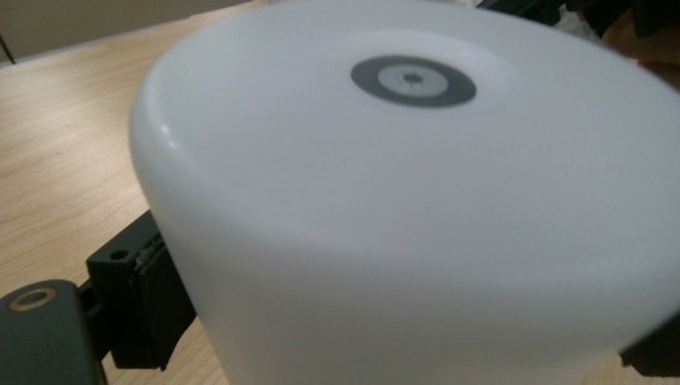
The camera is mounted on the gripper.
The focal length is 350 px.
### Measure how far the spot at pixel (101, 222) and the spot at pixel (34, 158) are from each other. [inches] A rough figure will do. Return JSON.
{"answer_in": 4}

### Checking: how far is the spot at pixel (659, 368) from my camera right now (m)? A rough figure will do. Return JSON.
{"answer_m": 0.07}

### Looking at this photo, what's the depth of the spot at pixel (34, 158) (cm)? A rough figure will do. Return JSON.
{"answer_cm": 24}

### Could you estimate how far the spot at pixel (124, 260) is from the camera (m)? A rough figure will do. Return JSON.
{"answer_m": 0.07}

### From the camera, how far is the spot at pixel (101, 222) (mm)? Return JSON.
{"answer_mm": 193}

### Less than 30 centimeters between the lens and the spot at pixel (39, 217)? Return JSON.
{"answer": true}

